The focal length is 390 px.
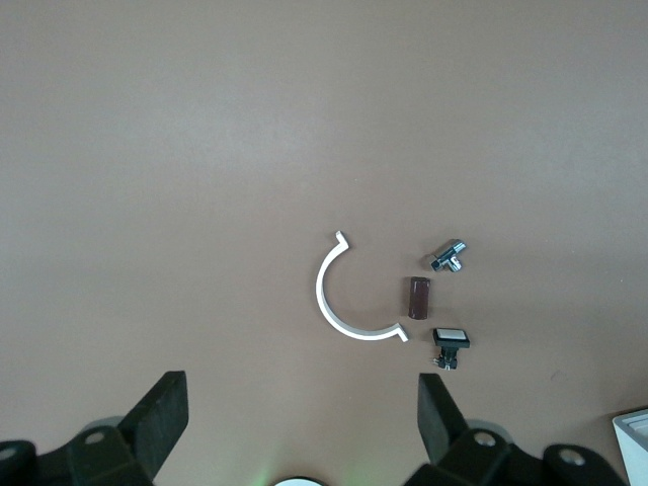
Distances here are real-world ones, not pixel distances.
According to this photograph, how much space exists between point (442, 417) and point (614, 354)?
0.646 m

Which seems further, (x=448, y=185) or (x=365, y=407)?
(x=365, y=407)

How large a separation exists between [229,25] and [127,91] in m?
0.190

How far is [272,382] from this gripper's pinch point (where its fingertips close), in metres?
0.534

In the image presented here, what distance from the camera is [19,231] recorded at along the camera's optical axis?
66.2 cm

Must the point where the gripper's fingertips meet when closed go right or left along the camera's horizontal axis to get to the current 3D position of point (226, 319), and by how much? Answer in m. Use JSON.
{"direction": "left", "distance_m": 0.158}

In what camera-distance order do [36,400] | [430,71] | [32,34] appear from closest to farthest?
[430,71]
[32,34]
[36,400]

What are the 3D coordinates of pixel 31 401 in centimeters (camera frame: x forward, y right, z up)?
(71.5, -54.2, -28.3)

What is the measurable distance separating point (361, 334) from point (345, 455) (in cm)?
23.1

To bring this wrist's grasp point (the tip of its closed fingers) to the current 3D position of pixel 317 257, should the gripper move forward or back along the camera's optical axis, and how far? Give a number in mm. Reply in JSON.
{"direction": "forward", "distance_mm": 459}

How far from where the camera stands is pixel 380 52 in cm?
56.5

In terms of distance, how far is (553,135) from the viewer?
56.2 cm

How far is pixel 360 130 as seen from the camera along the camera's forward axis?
58.6 cm

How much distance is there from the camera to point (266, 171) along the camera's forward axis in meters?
0.608

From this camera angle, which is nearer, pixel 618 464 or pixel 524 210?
pixel 524 210

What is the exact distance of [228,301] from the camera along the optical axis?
64.9 cm

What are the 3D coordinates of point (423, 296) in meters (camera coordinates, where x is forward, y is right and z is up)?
(0.592, 0.146, -0.074)

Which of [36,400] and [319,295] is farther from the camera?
[36,400]

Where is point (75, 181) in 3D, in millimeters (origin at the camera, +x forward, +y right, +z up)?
(639, -413, 108)

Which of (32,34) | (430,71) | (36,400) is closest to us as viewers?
(430,71)

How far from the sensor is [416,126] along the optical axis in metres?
0.577

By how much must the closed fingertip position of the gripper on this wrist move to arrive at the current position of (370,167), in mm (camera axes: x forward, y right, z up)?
(429, 75, 183)

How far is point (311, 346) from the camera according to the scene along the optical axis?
648 millimetres

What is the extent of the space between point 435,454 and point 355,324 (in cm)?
51.0

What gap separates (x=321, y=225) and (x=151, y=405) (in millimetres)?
501

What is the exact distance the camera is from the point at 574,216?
22.73 inches

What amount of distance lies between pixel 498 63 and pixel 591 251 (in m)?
0.310
